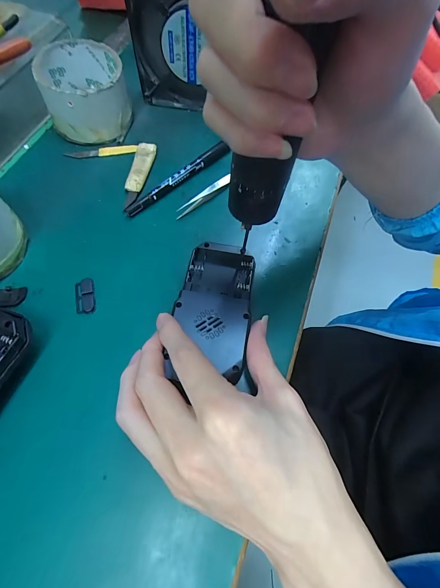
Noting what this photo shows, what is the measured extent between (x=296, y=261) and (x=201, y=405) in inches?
8.07

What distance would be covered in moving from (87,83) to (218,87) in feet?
0.941

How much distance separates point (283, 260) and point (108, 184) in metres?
0.190

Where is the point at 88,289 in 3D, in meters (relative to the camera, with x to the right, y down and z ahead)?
(-0.105, -0.004, 0.238)

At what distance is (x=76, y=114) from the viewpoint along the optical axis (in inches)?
10.92

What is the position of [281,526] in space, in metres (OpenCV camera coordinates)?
(0.030, 0.112, 0.143)

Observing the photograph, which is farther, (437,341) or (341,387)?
(341,387)

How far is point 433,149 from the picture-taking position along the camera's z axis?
0.200 metres

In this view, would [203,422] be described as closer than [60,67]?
Yes

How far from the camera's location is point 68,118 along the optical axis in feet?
0.922

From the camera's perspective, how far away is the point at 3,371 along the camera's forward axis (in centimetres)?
18.5

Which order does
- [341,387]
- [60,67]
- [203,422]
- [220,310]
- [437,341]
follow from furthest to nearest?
[341,387]
[60,67]
[437,341]
[220,310]
[203,422]

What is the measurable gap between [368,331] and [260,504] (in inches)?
10.51

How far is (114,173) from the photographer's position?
295 millimetres

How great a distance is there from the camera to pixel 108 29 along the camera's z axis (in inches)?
18.07

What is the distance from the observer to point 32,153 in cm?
30.2

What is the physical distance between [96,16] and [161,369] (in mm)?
559

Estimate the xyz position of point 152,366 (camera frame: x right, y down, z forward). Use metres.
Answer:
(-0.042, 0.045, 0.182)

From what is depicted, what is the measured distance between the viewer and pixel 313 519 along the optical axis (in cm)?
14.2

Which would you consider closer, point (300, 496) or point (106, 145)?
point (300, 496)

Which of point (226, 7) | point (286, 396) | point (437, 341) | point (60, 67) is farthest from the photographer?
point (60, 67)

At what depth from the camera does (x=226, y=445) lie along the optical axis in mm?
138

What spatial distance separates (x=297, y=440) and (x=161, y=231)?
200 mm
